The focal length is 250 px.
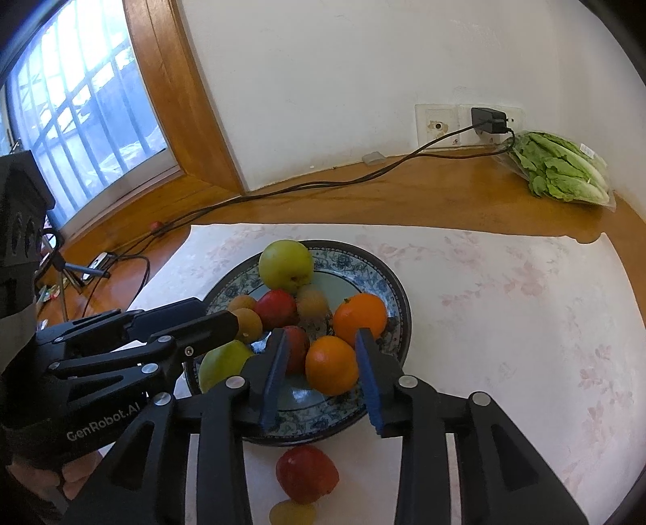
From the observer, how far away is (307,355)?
0.14m

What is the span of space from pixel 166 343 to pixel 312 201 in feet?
0.97

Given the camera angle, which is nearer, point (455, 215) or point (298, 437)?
point (298, 437)

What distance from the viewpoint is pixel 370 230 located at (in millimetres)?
260

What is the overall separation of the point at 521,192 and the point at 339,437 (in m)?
0.37

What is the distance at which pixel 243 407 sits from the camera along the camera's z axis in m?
0.07

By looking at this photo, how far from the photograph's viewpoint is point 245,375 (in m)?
0.08

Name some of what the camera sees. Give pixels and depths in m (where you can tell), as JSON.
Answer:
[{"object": "red apple", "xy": [307, 473], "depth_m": 0.092}, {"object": "small yellow fruit", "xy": [293, 513]}, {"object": "floral cloth", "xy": [505, 307], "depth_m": 0.156}, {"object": "orange", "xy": [331, 366], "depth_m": 0.129}, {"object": "patterned blue plate", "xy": [394, 299], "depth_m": 0.170}]

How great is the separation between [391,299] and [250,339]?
10.1 centimetres

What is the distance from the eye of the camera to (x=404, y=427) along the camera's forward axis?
65mm

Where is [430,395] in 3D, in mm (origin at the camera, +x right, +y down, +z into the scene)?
(34, 41, 70)

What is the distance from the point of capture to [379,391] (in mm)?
75

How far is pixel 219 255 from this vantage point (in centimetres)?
28.7

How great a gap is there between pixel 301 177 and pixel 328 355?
14.34 inches

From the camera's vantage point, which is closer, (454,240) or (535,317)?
(535,317)

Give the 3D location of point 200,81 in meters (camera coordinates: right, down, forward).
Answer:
(-0.200, -0.302, 0.273)

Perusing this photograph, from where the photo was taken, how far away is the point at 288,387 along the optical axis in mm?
151

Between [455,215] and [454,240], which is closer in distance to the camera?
[454,240]
